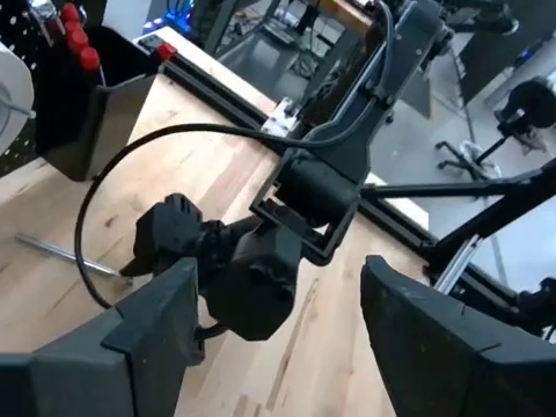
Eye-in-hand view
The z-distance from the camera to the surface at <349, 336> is 56.3cm.
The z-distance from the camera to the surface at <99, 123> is 33.5cm.
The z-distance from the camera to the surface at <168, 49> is 35.0cm.
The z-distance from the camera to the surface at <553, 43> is 460.5cm.
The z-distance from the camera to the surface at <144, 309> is 7.1cm.
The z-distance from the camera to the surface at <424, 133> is 389.5cm.
